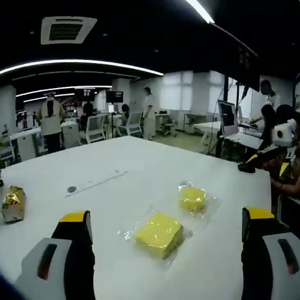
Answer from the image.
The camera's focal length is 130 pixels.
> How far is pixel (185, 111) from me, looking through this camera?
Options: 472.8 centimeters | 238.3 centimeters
472.8 centimeters
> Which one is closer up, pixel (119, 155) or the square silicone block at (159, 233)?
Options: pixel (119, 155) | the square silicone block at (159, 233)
the square silicone block at (159, 233)
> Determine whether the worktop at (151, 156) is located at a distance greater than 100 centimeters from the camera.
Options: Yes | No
No
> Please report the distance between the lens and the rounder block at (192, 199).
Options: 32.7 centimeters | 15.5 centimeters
32.7 centimeters
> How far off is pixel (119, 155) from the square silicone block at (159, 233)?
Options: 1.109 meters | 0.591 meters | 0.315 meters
0.591 meters
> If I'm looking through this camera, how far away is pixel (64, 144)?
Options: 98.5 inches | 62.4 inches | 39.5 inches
98.5 inches
